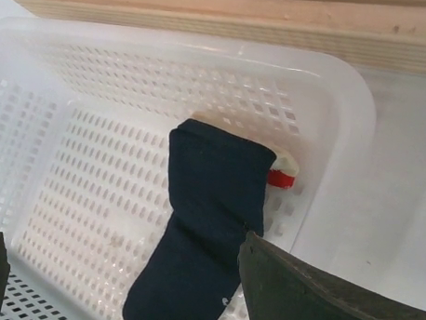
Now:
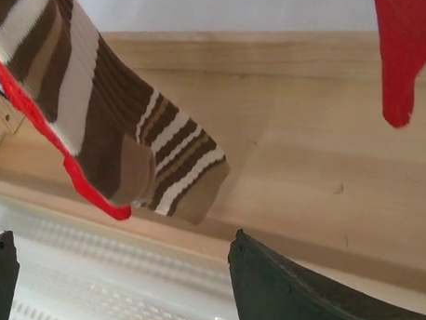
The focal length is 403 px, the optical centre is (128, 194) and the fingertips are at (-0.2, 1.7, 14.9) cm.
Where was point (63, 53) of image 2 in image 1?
out of view
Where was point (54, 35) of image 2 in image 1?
out of view
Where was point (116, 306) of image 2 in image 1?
[179, 90]
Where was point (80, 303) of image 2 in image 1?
[146, 101]
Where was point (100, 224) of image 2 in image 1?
[167, 11]
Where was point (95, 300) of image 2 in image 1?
[158, 89]
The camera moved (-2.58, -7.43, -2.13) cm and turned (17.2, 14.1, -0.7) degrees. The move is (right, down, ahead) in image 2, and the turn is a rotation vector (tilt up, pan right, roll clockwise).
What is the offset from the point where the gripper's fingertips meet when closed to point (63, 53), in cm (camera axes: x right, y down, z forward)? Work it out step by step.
In image 1: out of view, so can't triangulate
Estimated depth ≈ 13.7 cm
Right of the camera = (x - centre x) * depth / focal length = (63 - 128) * 13.7 / 403 = -2.2 cm
Down from the camera = (y - centre y) * depth / focal length = (53 - 194) * 13.7 / 403 = -4.8 cm
From the fingertips = (right, down, depth) - fingertips = (-2.2, -4.8, 13.7) - (-0.2, 1.7, 14.9) = (-2.0, -6.5, -1.2) cm
Would the fingertips close on that exact spot? no
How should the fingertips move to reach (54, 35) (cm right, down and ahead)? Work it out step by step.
In image 1: out of view, so can't triangulate
Estimated depth ≈ 13.1 cm
Right of the camera = (x - centre x) * depth / focal length = (54 - 128) * 13.1 / 403 = -2.4 cm
Down from the camera = (y - centre y) * depth / focal length = (35 - 194) * 13.1 / 403 = -5.2 cm
From the fingertips = (right, down, depth) - fingertips = (-2.4, -5.2, 13.1) - (-0.2, 1.7, 14.9) = (-2.2, -6.9, -1.8) cm
Would the fingertips close on that exact spot? no
